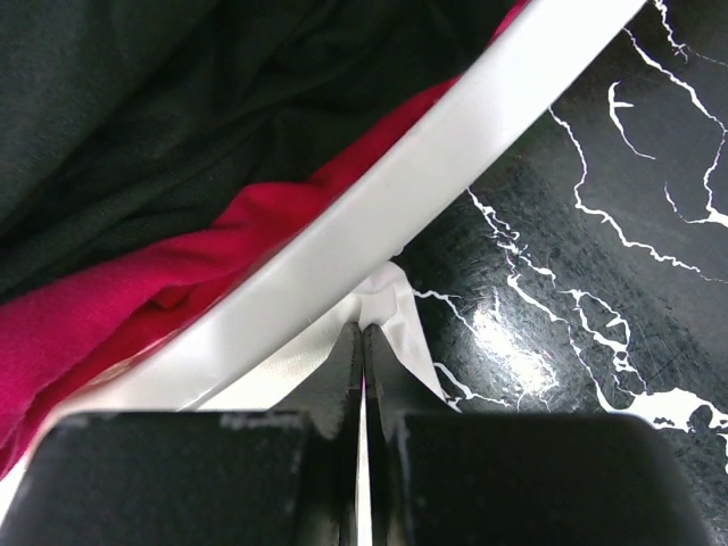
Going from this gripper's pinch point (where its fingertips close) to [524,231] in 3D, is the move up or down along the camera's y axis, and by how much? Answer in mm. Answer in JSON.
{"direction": "up", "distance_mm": 35}

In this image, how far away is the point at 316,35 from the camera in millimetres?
82

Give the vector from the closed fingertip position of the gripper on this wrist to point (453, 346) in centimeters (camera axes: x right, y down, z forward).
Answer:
(3.2, 0.5, 0.8)

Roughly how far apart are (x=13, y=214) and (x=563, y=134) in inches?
5.76

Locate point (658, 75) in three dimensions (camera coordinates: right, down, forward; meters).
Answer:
(0.092, -0.064, 0.140)

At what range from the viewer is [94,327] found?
7.6 centimetres

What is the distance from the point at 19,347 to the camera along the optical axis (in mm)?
71

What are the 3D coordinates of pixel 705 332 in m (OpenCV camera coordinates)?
(0.112, 0.018, 0.146)

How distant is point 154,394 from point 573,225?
13.3 cm

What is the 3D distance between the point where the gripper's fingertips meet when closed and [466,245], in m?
0.047

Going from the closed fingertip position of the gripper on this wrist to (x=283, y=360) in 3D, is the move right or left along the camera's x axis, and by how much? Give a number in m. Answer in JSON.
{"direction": "left", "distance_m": 0.028}

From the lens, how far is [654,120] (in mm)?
141

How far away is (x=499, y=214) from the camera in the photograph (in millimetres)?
151

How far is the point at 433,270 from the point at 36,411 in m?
0.116

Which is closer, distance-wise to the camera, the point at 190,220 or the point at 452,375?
the point at 190,220

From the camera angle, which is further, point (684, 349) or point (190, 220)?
point (684, 349)

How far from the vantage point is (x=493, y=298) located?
15.4cm

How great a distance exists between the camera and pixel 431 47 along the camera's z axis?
9.5 centimetres

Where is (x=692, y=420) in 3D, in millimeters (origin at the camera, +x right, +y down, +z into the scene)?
(110, 49, 150)

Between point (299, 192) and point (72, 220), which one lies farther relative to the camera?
point (299, 192)

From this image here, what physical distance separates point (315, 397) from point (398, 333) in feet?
0.226

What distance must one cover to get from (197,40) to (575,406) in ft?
0.506

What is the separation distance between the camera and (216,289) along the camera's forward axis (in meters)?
0.092

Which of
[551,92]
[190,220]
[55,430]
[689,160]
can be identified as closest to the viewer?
[55,430]

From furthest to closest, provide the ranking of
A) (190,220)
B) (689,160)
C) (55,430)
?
(689,160) > (190,220) > (55,430)

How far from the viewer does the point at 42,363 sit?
0.232ft

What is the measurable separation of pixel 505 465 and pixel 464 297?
12.6 centimetres
